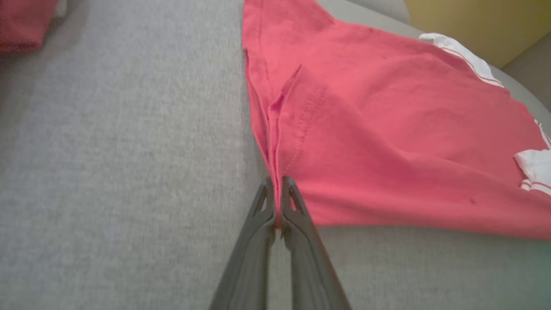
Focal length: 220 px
The distance from the camera to the spot at pixel x=56, y=211 is 99mm.
Comparing how far the spot at pixel x=473, y=190 and the spot at pixel x=350, y=246 are from the camera, the nearer is the spot at pixel x=350, y=246.
In camera coordinates, the spot at pixel x=407, y=96 has a depth of 221mm.
The distance between the lens and the spot at pixel x=336, y=233 is 138mm.
